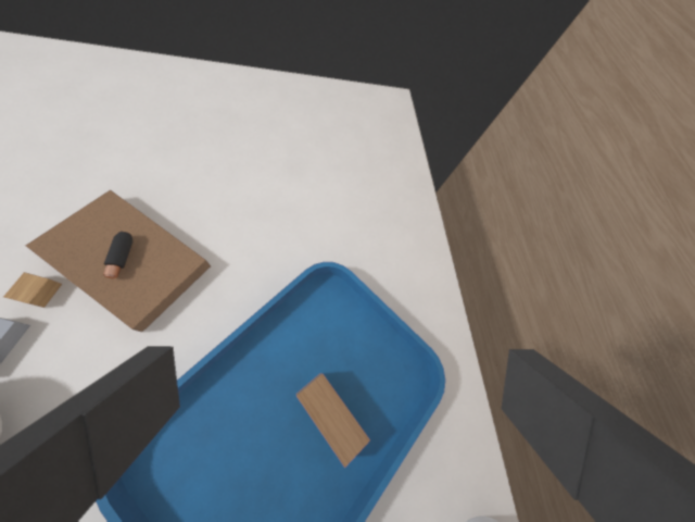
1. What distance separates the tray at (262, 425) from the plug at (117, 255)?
9.7 in
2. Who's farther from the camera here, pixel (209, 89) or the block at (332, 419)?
pixel (209, 89)
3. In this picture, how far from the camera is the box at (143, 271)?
12.0 in
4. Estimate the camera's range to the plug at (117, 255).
11.4 in
